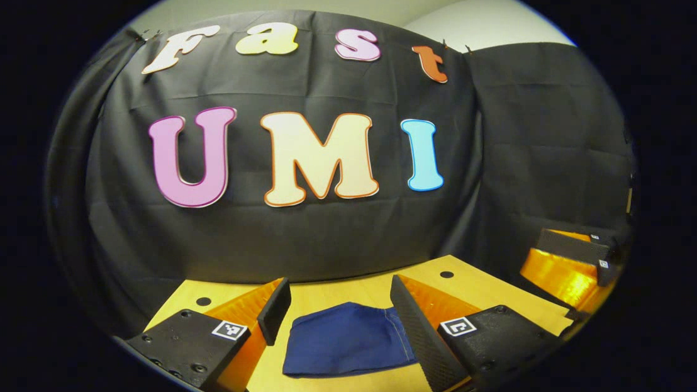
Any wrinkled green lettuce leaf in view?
No
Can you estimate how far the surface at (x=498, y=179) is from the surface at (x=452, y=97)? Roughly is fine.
About 18 in
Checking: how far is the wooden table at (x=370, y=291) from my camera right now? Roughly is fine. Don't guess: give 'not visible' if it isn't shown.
About 23 in
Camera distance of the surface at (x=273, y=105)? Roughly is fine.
About 19 in
